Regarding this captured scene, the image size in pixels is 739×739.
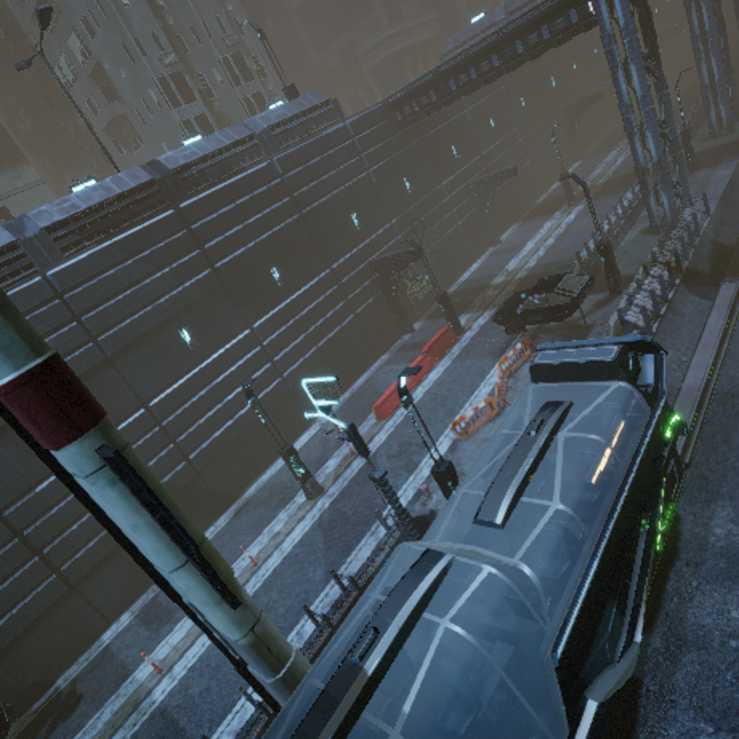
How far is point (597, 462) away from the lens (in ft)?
30.2

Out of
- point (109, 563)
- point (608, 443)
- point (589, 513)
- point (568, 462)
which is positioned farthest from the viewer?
point (109, 563)

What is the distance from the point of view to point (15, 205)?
3449 cm

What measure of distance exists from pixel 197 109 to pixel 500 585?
39.7 m

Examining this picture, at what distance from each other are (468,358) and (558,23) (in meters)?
15.6

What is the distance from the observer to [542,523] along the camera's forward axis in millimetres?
8234

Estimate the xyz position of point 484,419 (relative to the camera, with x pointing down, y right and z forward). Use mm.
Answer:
(1862, 4290, 18993)

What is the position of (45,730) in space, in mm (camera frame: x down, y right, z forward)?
(11560, -10356, 16102)

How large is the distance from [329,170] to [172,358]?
44.4 feet

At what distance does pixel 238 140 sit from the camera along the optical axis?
2475cm

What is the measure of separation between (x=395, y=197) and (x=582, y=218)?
41.7 feet

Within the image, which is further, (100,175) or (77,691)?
(100,175)

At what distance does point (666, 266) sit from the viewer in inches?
826

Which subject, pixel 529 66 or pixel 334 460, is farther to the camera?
pixel 529 66

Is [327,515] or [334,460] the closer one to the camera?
[327,515]

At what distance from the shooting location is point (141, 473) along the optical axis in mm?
7583

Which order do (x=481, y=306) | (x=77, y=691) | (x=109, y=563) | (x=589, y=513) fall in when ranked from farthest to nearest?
(x=481, y=306)
(x=109, y=563)
(x=77, y=691)
(x=589, y=513)

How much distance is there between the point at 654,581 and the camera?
12.3 metres

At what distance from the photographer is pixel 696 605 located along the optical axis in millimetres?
11396

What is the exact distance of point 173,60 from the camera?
120ft

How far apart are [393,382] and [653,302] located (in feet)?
39.5

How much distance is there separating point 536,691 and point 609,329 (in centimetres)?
1434

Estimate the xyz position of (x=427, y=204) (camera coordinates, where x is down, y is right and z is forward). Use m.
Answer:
(-10.61, 3.74, 33.38)
